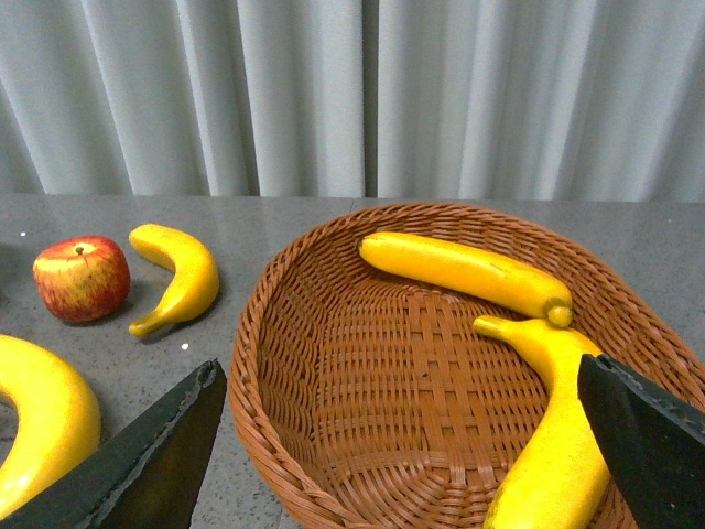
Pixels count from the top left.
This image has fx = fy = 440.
1. How far away from the viewer does the point at (x=63, y=53) sit (inches)?
~23.8 inches
2. which is nearer, the point at (x=381, y=355) or the point at (x=559, y=76)
the point at (x=381, y=355)
3. Depth ordering question: the point at (x=312, y=397) in front of the point at (x=572, y=281) relative to the camera? Reply YES or NO.
YES
4. Which is the far one, the point at (x=605, y=330) or the point at (x=521, y=108)?
the point at (x=521, y=108)
5. Any idea how far the point at (x=63, y=53) is from the point at (x=521, y=108) (inches)?
~25.1 inches
